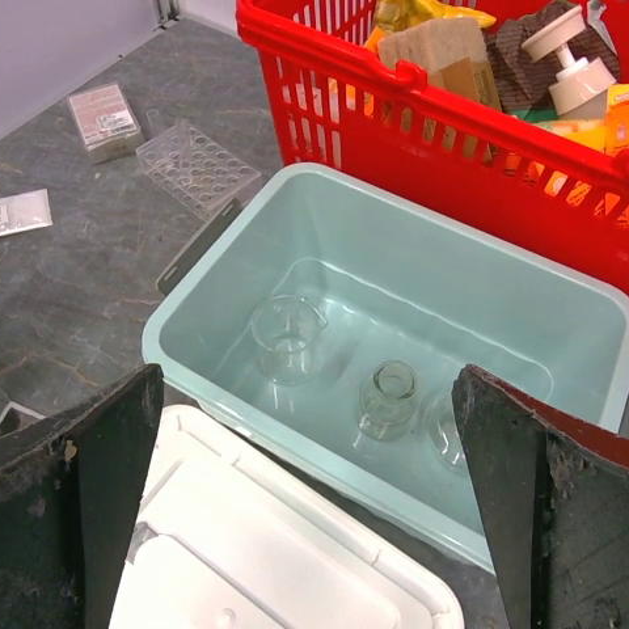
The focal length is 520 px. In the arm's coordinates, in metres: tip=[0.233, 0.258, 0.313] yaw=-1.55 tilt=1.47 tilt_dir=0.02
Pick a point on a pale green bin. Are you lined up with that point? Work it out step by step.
Pale green bin: pixel (578, 308)
Spot straight below the gripper: (312, 551)
Gap right in the image ≈ 0.197 m
Gap up in the image ≈ 0.141 m
Image right, in the arm's axes = (cos(yaw), sin(yaw)) = (cos(-1.55), sin(-1.55)) = (0.021, -1.000)
Image up, in the arm's axes = (-sin(yaw), cos(yaw)) = (1.000, 0.021)
Move = gap right × image right + gap up × image up = 0.197 × (0.021, -1.000) + 0.141 × (1.000, 0.021) = (0.145, -0.194) m
Goal = tip + move = (0.233, 0.258) + (0.145, -0.194) = (0.378, 0.064) m
Distance to move = √(0.145² + (-0.194)²) = 0.242 m
Lined up (within 0.02 m)? 0.242 ≥ 0.02, so no
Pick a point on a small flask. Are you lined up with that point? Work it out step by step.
Small flask: pixel (388, 396)
Spot straight below the gripper: (312, 551)
Gap right in the image ≈ 0.058 m
Gap up in the image ≈ 0.093 m
Image right, in the arm's axes = (cos(yaw), sin(yaw)) = (cos(-1.55), sin(-1.55)) = (0.021, -1.000)
Image up, in the arm's axes = (-sin(yaw), cos(yaw)) = (1.000, 0.021)
Move = gap right × image right + gap up × image up = 0.058 × (0.021, -1.000) + 0.093 × (1.000, 0.021) = (0.094, -0.056) m
Goal = tip + move = (0.233, 0.258) + (0.094, -0.056) = (0.327, 0.202) m
Distance to move = √(0.094² + (-0.056)²) = 0.109 m
Lined up (within 0.02 m)? 0.109 ≥ 0.02, so no
